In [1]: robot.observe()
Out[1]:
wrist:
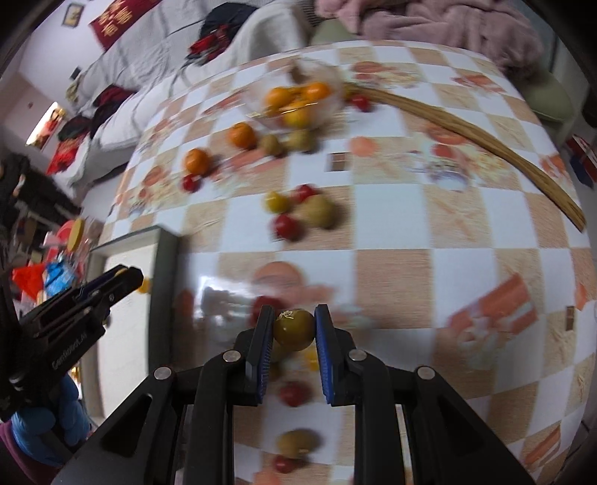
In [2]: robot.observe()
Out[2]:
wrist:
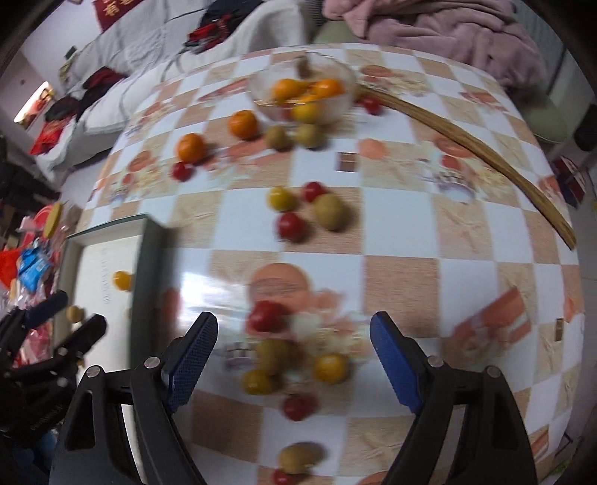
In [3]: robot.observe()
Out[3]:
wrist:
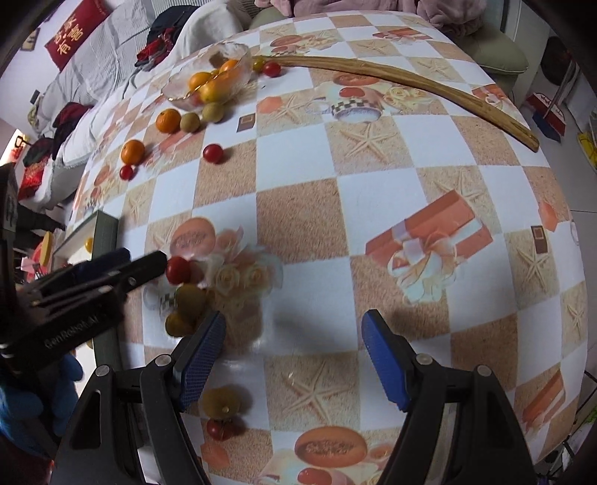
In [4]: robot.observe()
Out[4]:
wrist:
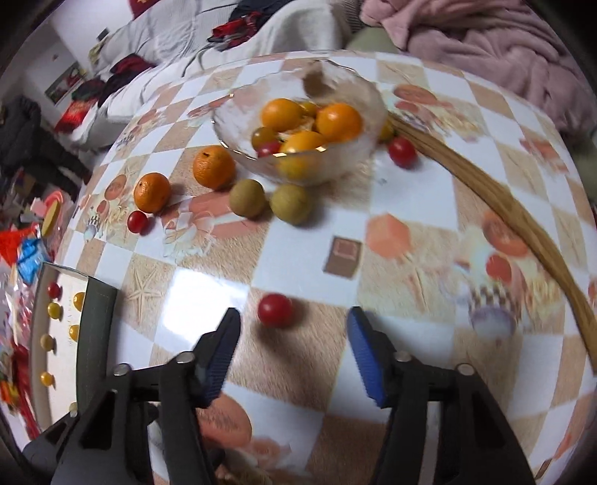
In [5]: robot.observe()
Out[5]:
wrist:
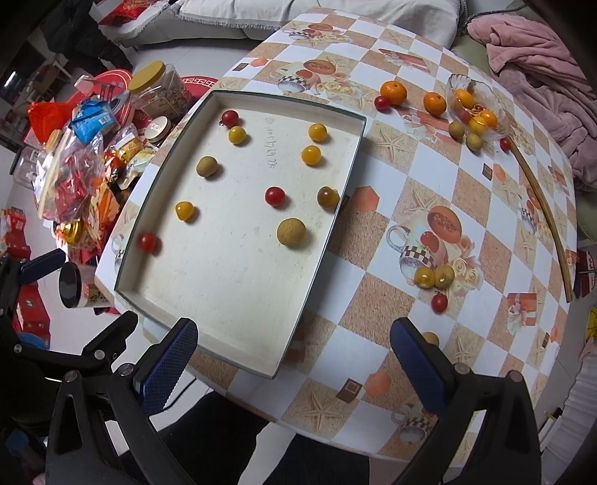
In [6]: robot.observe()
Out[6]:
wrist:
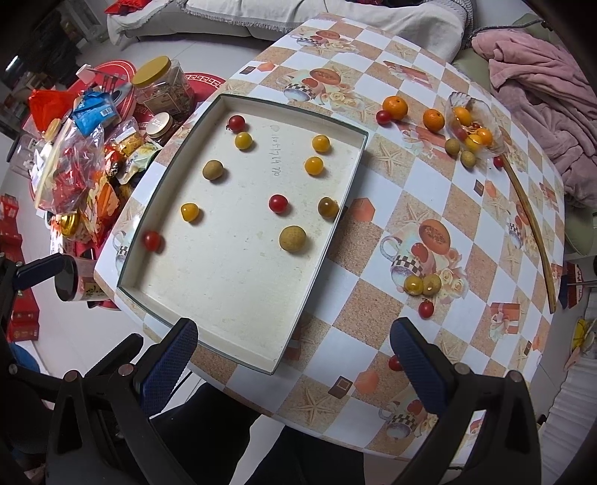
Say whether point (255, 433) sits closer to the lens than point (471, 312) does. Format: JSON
{"estimate": false}

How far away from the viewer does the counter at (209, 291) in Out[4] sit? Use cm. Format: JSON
{"estimate_cm": 15.0}

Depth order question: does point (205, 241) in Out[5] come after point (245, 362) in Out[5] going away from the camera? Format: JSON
{"estimate": true}

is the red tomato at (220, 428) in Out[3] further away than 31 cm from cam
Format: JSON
{"estimate": false}

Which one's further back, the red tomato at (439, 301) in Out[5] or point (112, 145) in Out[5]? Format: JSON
{"estimate": "point (112, 145) in Out[5]"}

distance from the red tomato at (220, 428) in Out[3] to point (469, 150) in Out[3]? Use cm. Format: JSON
{"estimate_cm": 31.1}

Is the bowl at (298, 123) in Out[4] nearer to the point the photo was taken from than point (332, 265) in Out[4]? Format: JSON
{"estimate": false}

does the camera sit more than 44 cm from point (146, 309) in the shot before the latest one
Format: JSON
{"estimate": false}

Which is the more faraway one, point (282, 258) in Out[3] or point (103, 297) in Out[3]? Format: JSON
{"estimate": "point (282, 258) in Out[3]"}

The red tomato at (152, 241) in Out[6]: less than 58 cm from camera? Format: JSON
{"estimate": true}

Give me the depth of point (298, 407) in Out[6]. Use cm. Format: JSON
{"estimate_cm": 22.4}

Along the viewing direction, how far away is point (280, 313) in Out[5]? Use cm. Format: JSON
{"estimate_cm": 22.5}

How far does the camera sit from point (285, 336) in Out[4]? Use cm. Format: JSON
{"estimate_cm": 12.9}

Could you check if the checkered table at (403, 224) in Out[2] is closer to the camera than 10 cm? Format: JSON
{"estimate": false}

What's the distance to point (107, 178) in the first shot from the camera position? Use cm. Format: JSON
{"estimate_cm": 166.3}

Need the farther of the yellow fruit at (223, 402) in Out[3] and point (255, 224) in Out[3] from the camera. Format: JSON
{"estimate": "point (255, 224) in Out[3]"}

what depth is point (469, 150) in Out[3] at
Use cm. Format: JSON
{"estimate_cm": 14.6}

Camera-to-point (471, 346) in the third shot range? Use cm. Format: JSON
{"estimate_cm": 11.5}

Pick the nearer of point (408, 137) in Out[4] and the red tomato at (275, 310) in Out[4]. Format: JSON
{"estimate": "red tomato at (275, 310) in Out[4]"}

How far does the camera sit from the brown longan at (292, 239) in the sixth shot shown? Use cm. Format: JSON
{"estimate_cm": 22.9}

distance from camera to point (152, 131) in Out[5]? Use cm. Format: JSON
{"estimate_cm": 42.7}

